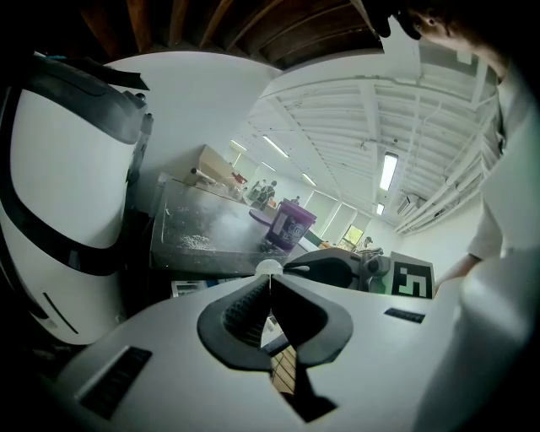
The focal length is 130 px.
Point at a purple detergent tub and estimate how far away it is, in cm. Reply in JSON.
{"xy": [291, 223], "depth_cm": 46.8}
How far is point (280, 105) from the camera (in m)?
2.00
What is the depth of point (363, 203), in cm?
382.4
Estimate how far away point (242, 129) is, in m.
4.04
